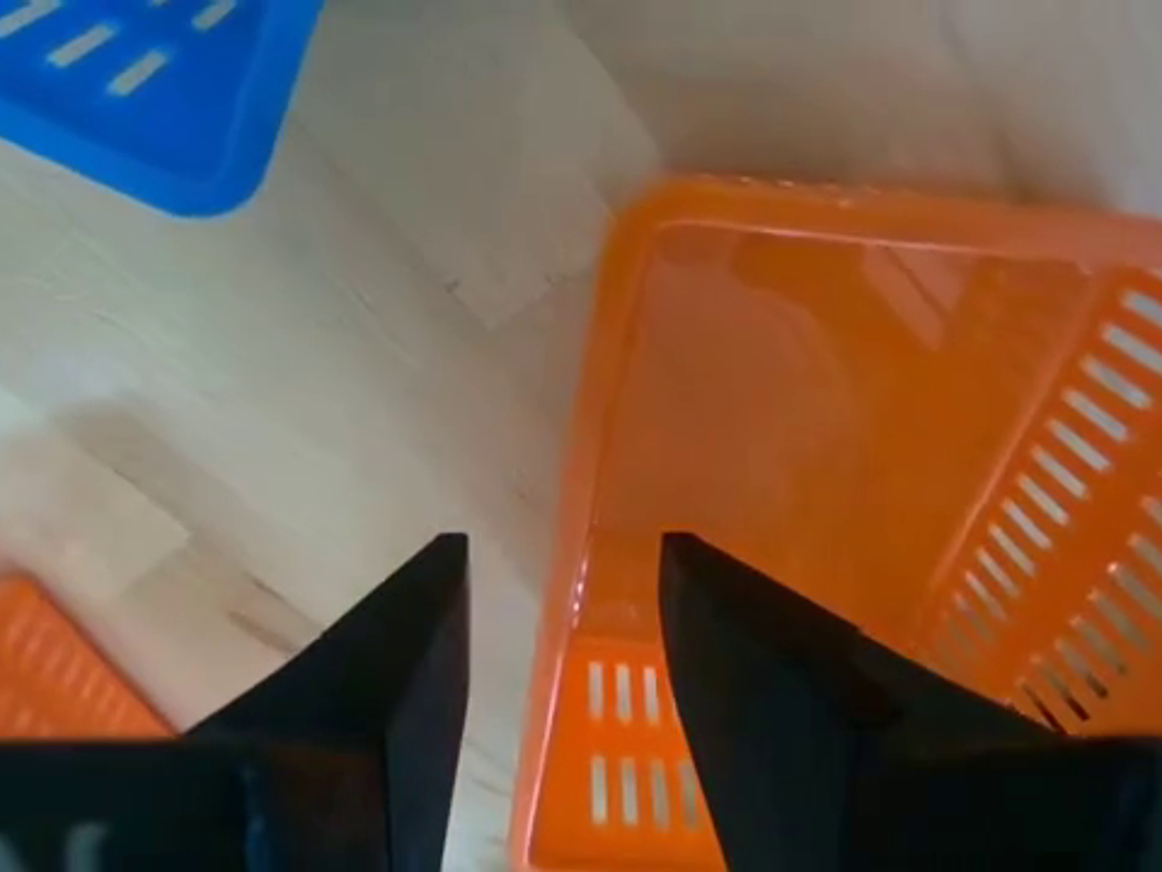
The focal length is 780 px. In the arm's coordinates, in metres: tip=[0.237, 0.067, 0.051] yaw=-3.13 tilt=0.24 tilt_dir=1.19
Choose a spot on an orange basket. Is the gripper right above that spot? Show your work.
Orange basket: pixel (889, 461)
Going straight down, the gripper lands at: (579, 366)
Error right in the image: about 0.067 m
Error up in the image: about -0.020 m
Image right, in the arm's axes = (cos(yaw), sin(yaw)) = (cos(-3.13), sin(-3.13)) = (-1.000, -0.012)
Image up, in the arm's axes = (-sin(yaw), cos(yaw)) = (0.012, -1.000)
Move = error right * image right + error up * image up = 0.067 * (-1.000, -0.012) + (-0.020) * (0.012, -1.000) = (-0.067, 0.019) m
New position = tip + move = (0.237, 0.067) + (-0.067, 0.019) = (0.170, 0.086) m
Length of the move = sqrt((-0.067)^2 + 0.019^2) = 0.070 m
Lined up (within 0.02 m)? 0.070 >= 0.02, so no
